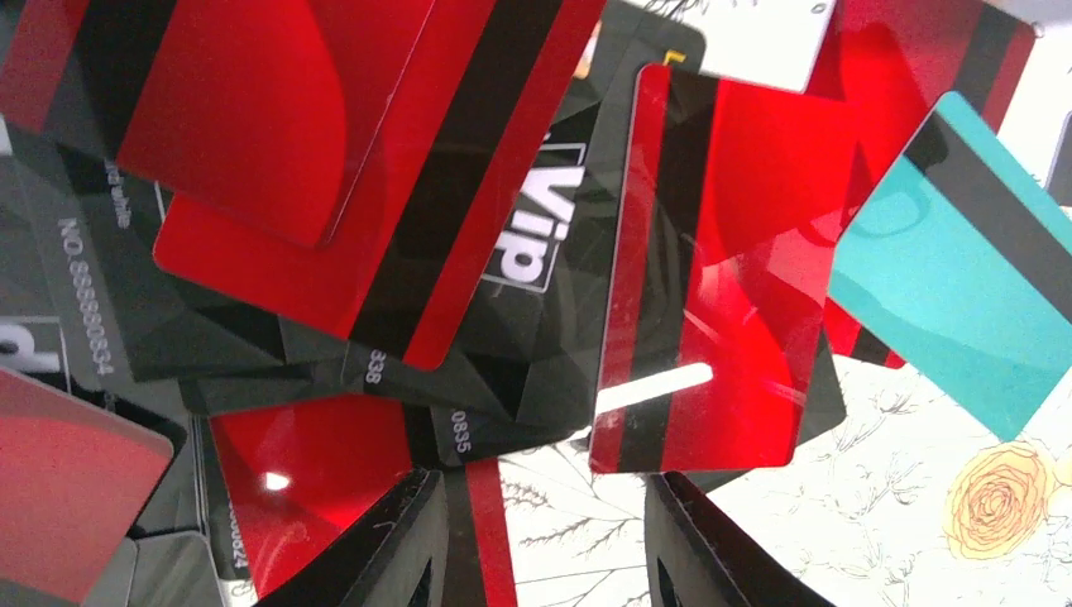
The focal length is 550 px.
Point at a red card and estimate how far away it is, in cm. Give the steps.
Pixel: (738, 146)
Opposite edges: (697, 470), (750, 85)
Size in the image = sqrt((750 - 697)^2 + (470 - 85)^2) = 389 px
True size: about 8.5 cm
Distance = focal length * true size / size in the image = 550 * 8.5 / 389 = 12.0 cm
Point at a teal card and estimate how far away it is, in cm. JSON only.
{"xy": [951, 278], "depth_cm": 13.4}
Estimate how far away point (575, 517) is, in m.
0.13
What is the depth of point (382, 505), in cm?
7.8
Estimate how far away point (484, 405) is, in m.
0.11
